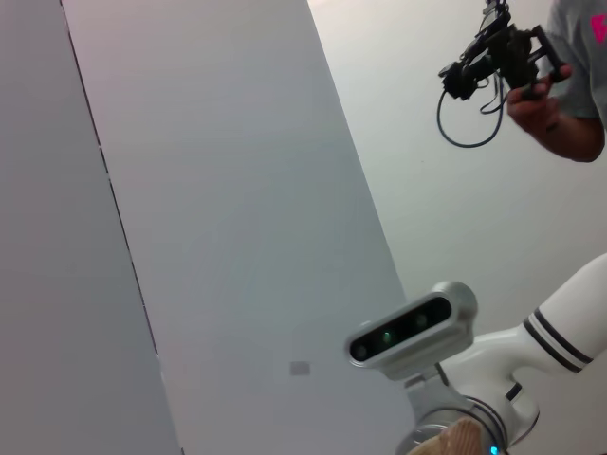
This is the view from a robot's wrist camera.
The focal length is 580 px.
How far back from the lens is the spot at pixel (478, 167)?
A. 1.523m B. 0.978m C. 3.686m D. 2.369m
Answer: D
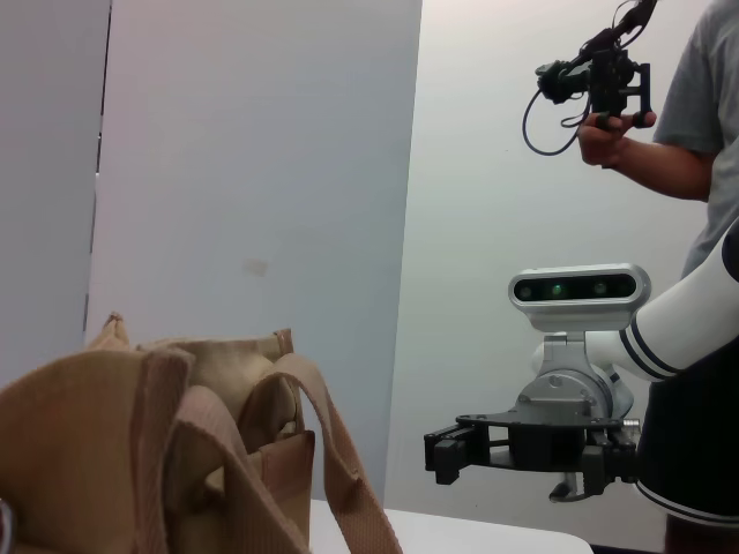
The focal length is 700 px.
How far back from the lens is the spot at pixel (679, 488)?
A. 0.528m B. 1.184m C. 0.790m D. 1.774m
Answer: B
